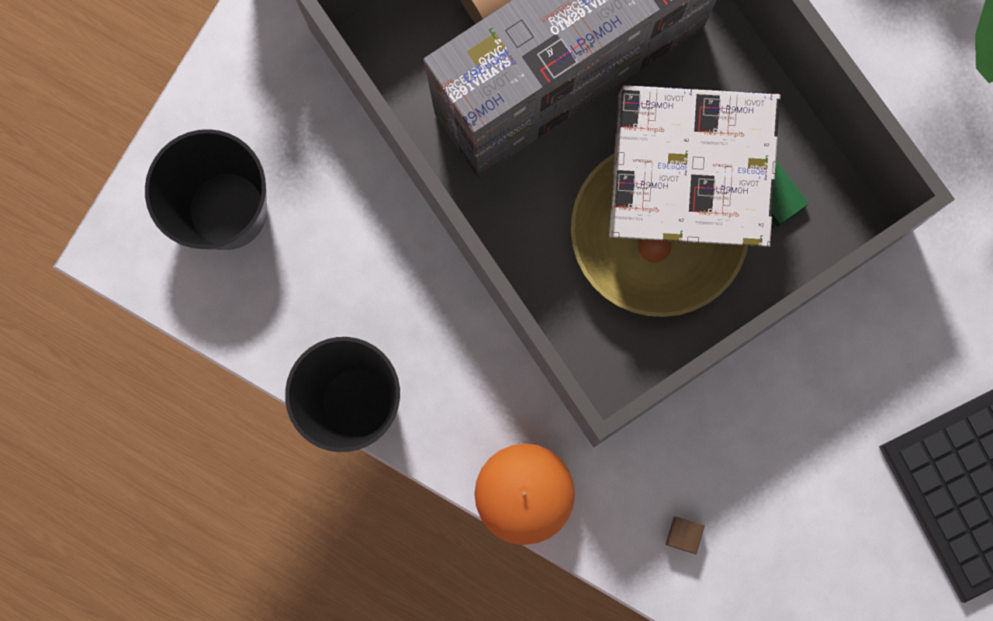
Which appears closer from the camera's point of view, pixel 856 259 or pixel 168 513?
pixel 856 259

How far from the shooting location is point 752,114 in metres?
1.07

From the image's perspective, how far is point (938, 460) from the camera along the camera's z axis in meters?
1.15

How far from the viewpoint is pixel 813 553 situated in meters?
1.16

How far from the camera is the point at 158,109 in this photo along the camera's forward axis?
3.988ft

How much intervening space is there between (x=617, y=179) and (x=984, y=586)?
0.41 metres

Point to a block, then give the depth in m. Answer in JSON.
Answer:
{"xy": [685, 535], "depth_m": 1.138}

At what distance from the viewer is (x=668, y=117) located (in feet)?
3.52

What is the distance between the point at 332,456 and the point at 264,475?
0.08 m

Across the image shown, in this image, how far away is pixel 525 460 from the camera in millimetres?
1109

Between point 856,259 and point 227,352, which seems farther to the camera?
point 227,352

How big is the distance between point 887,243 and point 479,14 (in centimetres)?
34.9

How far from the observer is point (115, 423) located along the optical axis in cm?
182.7

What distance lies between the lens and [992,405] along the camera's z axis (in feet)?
3.77

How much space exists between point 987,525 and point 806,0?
410mm

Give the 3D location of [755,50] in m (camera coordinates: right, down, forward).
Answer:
(0.204, -0.204, 1.205)

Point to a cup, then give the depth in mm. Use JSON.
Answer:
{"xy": [207, 191], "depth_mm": 1202}

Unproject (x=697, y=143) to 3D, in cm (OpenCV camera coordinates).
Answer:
(14.1, -11.7, 107.4)

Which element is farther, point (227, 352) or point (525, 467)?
point (227, 352)
